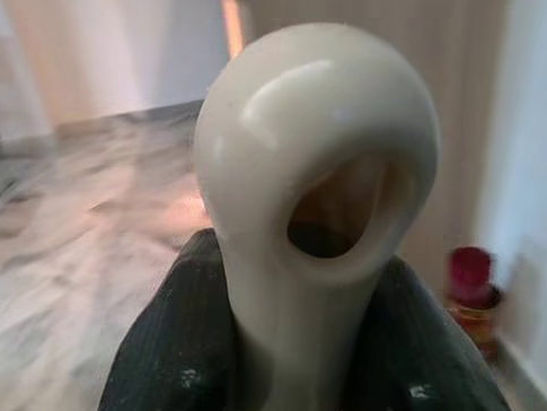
How far would I have to move to get from point (264, 1) to point (296, 399) in a straight line, in cm?

83.1 cm.

Of point (264, 1) and point (296, 399), which one is farther from the camera?

Point (264, 1).

Please determine how far apart point (499, 254) and point (426, 35) are. Give it in cm.

47.4 cm.

If you stretched a string from point (264, 25) straight to point (536, 404), how long would it be, in cm?

88.0 cm.

